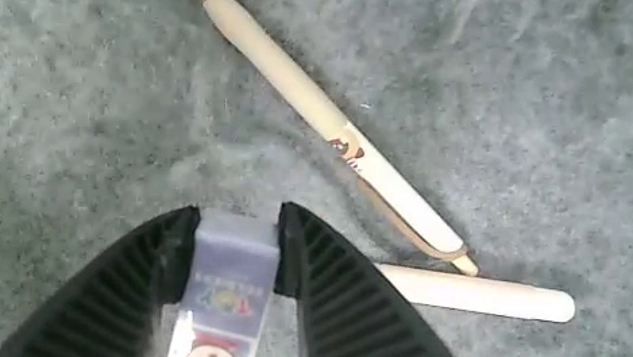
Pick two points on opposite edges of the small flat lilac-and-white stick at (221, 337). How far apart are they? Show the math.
True size ≈ 1.7 cm
Endpoints: (174, 327), (257, 346)
Apparent size = √((257 - 174)² + (346 - 327)²) = 85 px
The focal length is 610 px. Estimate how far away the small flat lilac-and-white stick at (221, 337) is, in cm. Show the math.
Distance = focal length × true size / apparent size = 610 × 1.7 / 85 = 12.2 cm
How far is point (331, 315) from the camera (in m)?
0.10
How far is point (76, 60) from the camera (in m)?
0.21
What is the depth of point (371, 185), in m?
0.22
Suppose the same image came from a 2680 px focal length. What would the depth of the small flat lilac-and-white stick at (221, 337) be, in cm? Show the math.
Distance = focal length × true size / apparent size = 2680 × 1.7 / 85 = 53.6 cm
